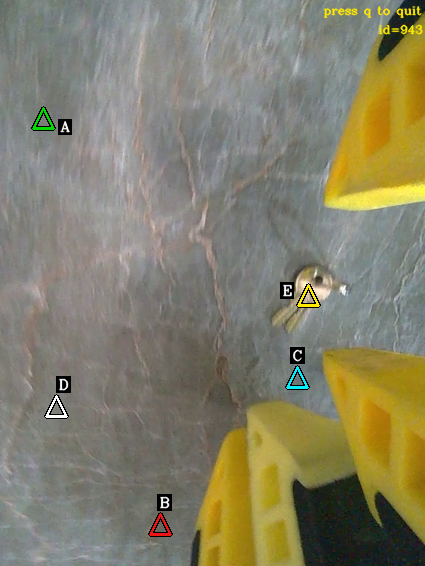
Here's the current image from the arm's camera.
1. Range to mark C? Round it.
approx. 16 centimetres
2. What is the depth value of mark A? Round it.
approx. 12 centimetres
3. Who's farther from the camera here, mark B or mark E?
mark B
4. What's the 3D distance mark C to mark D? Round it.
approx. 11 centimetres
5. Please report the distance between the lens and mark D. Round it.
approx. 15 centimetres
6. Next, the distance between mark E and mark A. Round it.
approx. 12 centimetres
